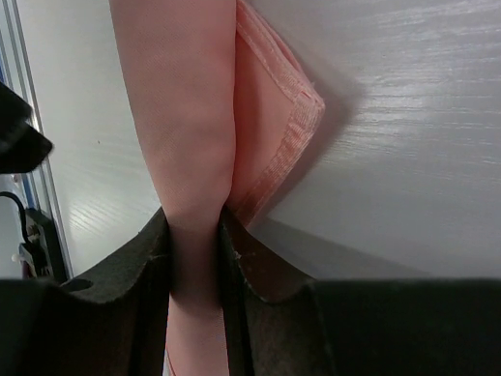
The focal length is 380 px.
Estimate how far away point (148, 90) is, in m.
0.117
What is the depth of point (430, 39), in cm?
8.2
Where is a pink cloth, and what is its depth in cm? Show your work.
Pixel: (226, 109)
Endpoints: (148, 165), (309, 139)
Apparent span = sqrt((309 - 148)^2 + (165 - 139)^2) = 163 px
Physical span: about 5.2 cm
Depth = focal length * physical span / apparent span = 380 * 5.2 / 163 = 12.1 cm
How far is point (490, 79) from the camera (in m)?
0.076
